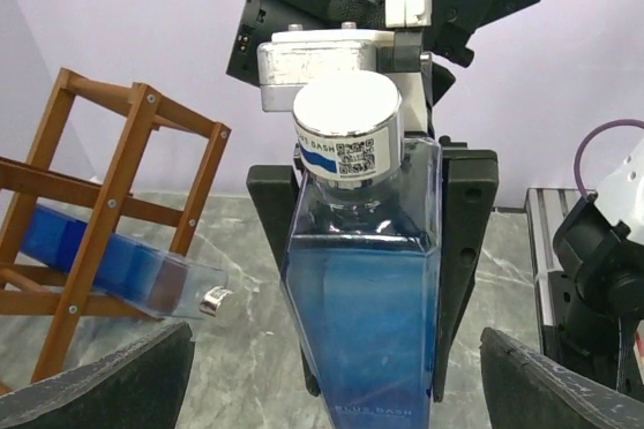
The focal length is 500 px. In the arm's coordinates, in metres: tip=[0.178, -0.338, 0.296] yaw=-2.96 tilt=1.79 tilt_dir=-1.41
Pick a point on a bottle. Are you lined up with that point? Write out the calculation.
Bottle: at (361, 264)
Going straight down, the gripper lands: below the image
Offset right in the image ≈ 0.008 m
Offset up in the image ≈ 0.030 m
Image right, in the arm's axes = (cos(yaw), sin(yaw)) = (cos(-2.96), sin(-2.96)) = (-0.984, -0.181)
Image up, in the arm's axes = (-sin(yaw), cos(yaw)) = (0.181, -0.984)
Move = offset right × image right + offset up × image up = 0.008 × (-0.984, -0.181) + 0.030 × (0.181, -0.984) = (-0.002, -0.031) m
New position = tip + move = (0.178, -0.338) + (-0.002, -0.031) = (0.176, -0.369) m
Distance to move = √((-0.002)² + (-0.031)²) = 0.031 m
Lined up (within 0.02 m)? 0.031 ≥ 0.02, so no
